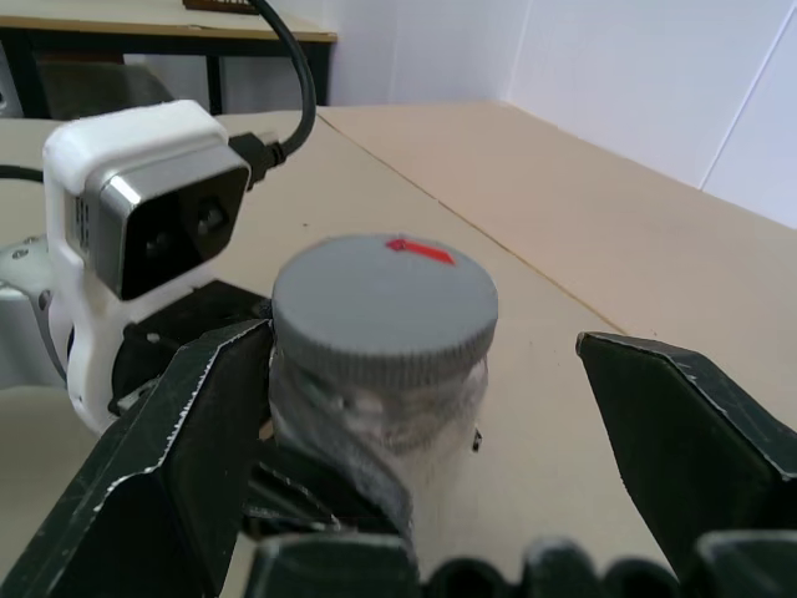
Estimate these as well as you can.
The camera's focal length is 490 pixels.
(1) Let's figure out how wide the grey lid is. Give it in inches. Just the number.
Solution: 1.7
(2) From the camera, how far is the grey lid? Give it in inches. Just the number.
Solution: 3.8
